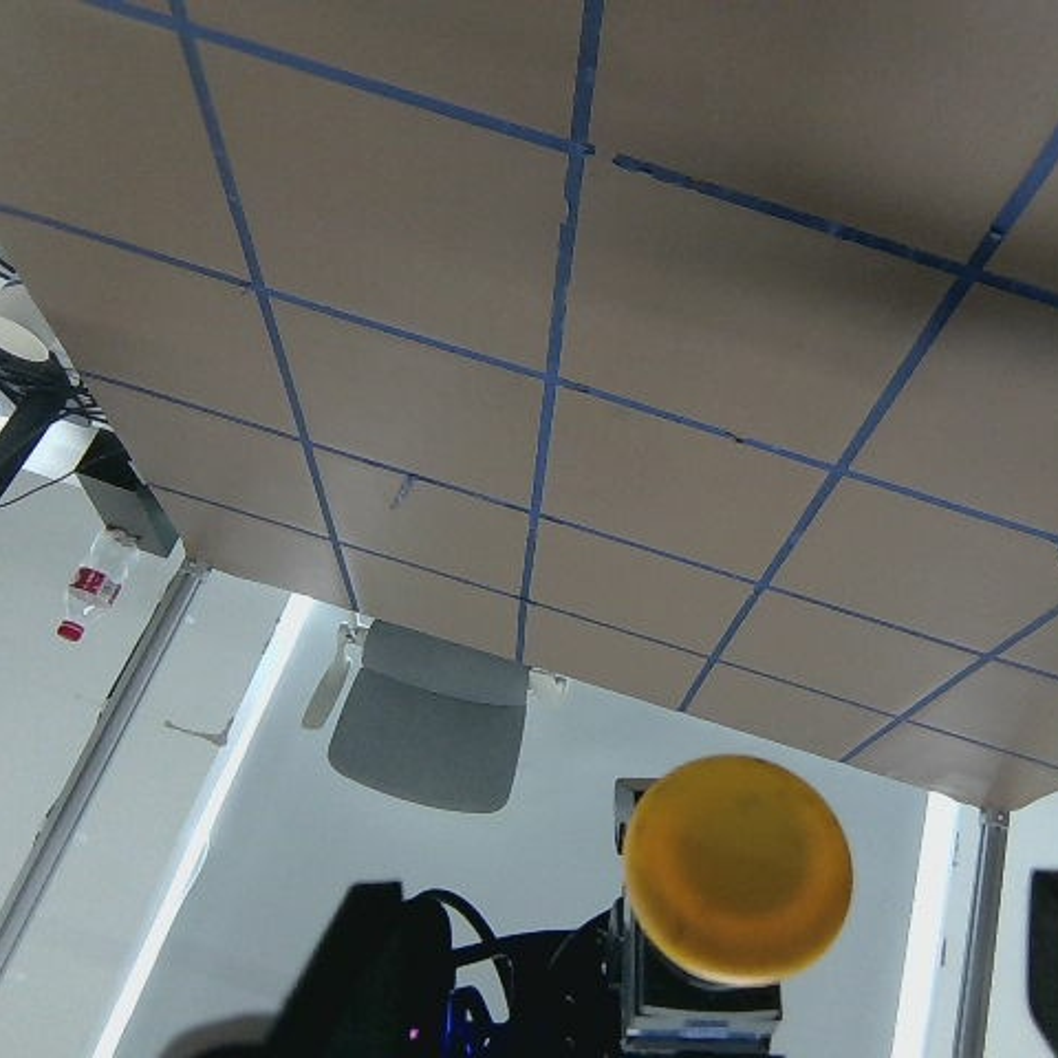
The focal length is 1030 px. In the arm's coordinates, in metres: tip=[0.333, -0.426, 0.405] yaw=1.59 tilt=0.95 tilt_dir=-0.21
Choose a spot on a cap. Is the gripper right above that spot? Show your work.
Cap: pixel (739, 862)
Where the gripper would land: above the picture
Gap right in the picture ≈ 0.004 m
Gap up in the picture ≈ -0.020 m
Picture right, in the arm's axes = (cos(yaw), sin(yaw)) = (cos(1.59), sin(1.59)) = (-0.019, 1.000)
Picture up, in the arm's axes = (-sin(yaw), cos(yaw)) = (-1.000, -0.019)
Move = gap right × picture right + gap up × picture up = 0.004 × (-0.019, 1.000) + (-0.020) × (-1.000, -0.019) = (0.020, 0.004) m
New position = tip + move = (0.333, -0.426) + (0.020, 0.004) = (0.353, -0.422) m
Length of the move = √(0.020² + 0.004²) = 0.02040 m
Lined up (within 0.02 m)? 0.02040 ≥ 0.02, so no
